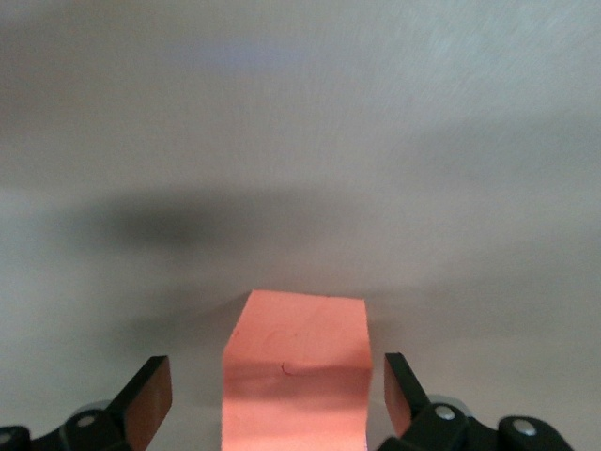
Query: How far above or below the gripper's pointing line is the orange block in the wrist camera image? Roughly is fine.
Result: Up 0.01 m
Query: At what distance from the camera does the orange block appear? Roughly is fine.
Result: 0.14 m
